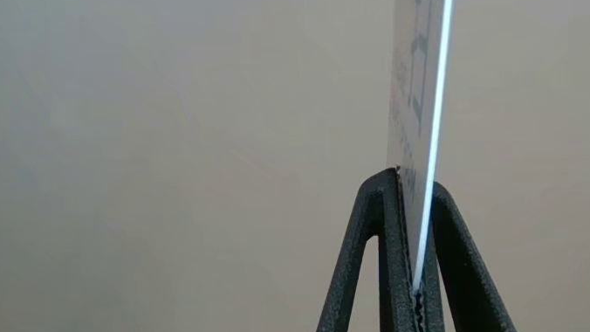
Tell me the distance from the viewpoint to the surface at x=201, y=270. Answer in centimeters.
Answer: 69.4 centimeters.
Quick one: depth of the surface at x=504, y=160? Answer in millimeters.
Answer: 536 millimeters.
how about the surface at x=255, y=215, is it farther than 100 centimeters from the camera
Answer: Nope.
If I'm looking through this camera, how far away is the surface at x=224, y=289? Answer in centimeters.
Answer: 70.0 centimeters.
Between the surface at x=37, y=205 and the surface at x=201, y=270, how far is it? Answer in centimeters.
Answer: 20.9 centimeters.
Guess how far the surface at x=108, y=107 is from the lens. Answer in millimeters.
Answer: 615 millimeters.
